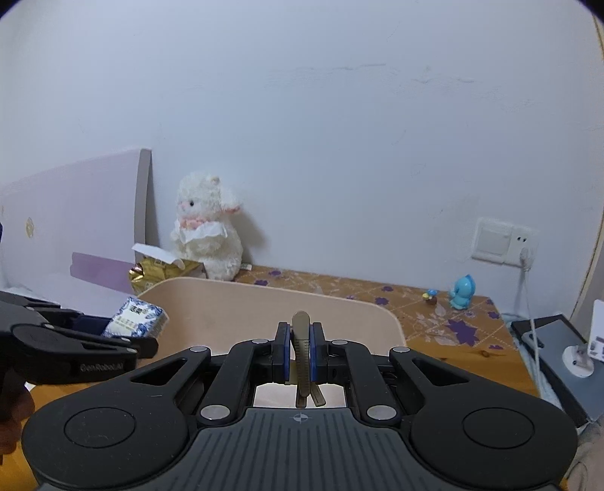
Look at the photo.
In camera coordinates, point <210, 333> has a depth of 36.7 cm.
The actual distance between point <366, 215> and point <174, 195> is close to 46.5 cm.
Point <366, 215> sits 55.7 cm from the camera.
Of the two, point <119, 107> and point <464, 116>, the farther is point <119, 107>.
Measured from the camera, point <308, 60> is 45.4 cm away.
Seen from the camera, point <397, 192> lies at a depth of 52.2 cm.
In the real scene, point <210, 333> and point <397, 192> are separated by 42.4 cm, point to point.
